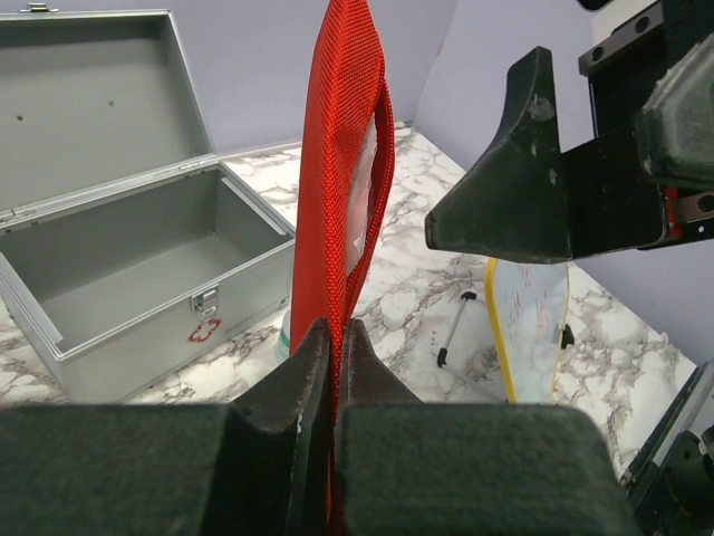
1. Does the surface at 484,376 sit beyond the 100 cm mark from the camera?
Nope.
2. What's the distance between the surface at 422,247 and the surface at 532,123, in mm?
approx 526 mm
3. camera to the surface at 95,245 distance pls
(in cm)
Maybe 47.3 cm.
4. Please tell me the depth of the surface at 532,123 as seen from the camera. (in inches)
The camera is 7.4 in from the surface at 532,123.
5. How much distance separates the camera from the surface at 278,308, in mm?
About 550 mm.
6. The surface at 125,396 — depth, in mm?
423 mm or so.
